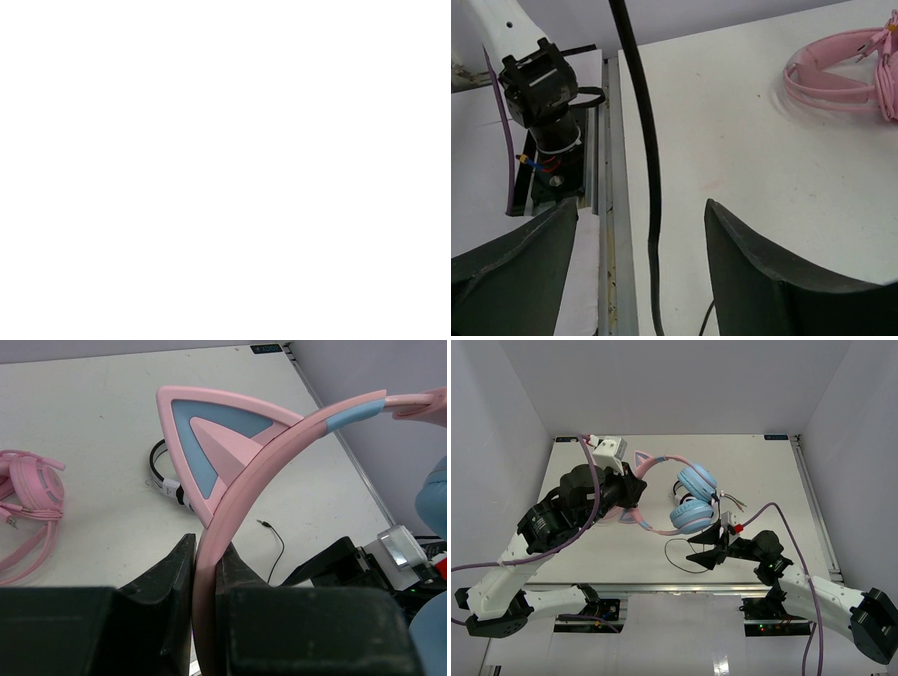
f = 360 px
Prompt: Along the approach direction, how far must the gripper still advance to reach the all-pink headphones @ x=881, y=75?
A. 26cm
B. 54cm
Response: A. 26cm

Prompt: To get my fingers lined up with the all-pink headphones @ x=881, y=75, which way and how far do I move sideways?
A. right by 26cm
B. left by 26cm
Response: A. right by 26cm

